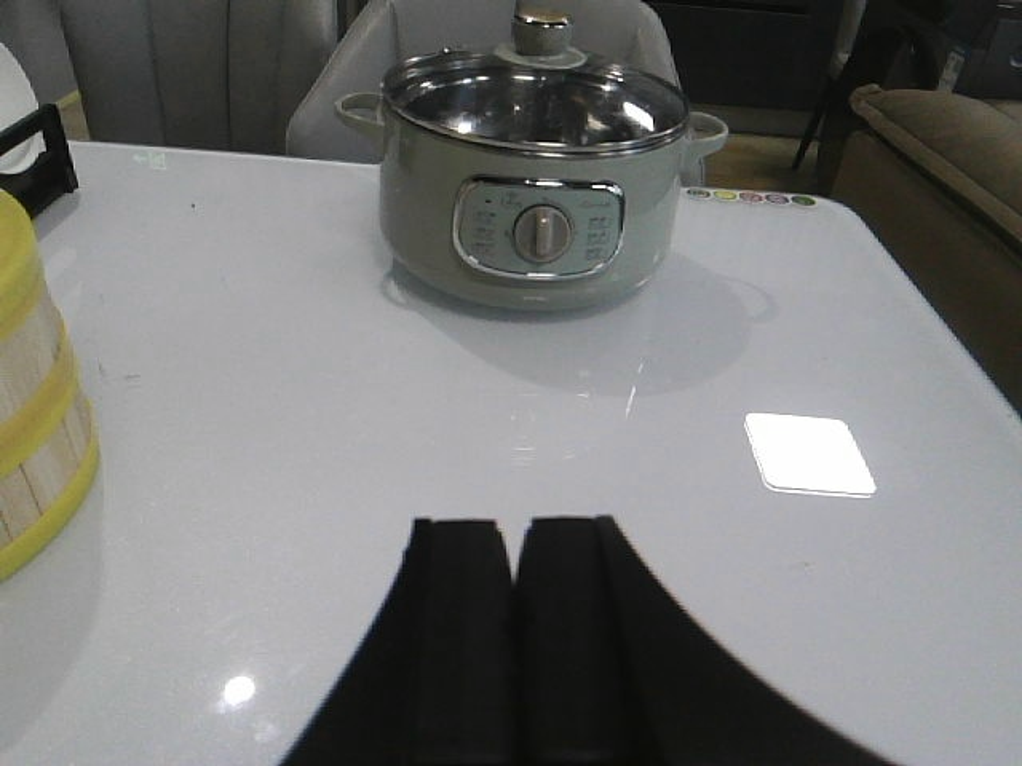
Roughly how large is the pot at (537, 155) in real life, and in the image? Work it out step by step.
Physical size ≈ 25.6 cm
Opposite edges: (383, 78), (664, 256)
Apparent size = √((664 - 383)² + (256 - 78)²) = 333 px
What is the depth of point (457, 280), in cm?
58.1
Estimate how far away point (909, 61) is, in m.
1.766
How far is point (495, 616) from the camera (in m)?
0.095
